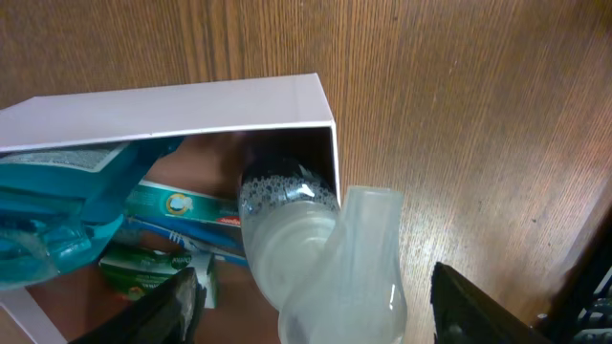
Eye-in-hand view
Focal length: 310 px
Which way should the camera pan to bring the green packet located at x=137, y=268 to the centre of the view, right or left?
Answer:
left
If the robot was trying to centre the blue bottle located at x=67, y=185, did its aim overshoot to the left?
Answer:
no
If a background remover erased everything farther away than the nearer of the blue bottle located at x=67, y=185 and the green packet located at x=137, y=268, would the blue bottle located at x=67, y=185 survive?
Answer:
yes
